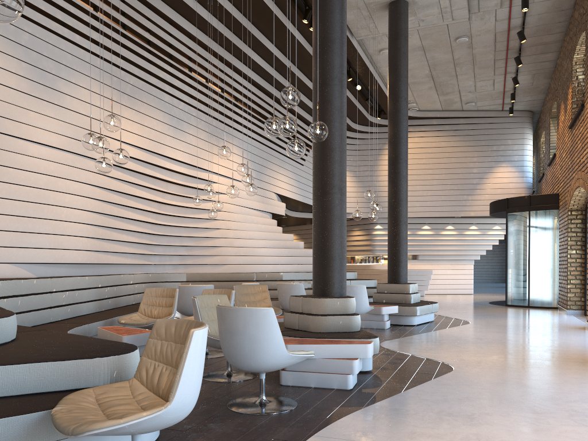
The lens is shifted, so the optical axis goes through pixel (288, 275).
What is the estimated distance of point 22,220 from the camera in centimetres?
586

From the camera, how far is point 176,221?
9.53 m

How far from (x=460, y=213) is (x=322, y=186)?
1280 centimetres

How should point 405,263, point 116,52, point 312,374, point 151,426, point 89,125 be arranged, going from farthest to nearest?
point 405,263 → point 116,52 → point 89,125 → point 312,374 → point 151,426

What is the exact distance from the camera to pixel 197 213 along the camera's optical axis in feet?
32.3

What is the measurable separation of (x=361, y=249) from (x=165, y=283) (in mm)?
10092

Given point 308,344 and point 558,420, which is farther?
point 308,344

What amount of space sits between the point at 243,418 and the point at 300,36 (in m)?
9.36

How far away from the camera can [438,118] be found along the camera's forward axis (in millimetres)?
16777

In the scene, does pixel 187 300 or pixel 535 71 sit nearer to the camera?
pixel 187 300

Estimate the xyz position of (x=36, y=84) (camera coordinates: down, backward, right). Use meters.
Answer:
(-2.28, -6.04, -3.00)

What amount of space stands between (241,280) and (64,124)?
4.89 metres

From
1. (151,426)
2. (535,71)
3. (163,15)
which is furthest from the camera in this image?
(535,71)

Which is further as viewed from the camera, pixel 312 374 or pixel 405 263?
pixel 405 263

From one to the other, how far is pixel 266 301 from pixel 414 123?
1163 cm

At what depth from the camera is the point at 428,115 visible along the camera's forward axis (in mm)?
16624

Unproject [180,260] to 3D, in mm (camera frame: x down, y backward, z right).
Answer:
(-293, -9982, -2131)

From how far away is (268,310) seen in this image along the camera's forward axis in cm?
348

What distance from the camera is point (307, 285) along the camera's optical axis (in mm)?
10826

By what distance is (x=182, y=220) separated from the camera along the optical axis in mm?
9661

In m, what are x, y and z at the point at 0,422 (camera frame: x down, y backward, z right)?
(0.66, -2.26, -1.28)

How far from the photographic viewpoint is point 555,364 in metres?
5.31

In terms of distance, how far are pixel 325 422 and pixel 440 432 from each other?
2.41ft
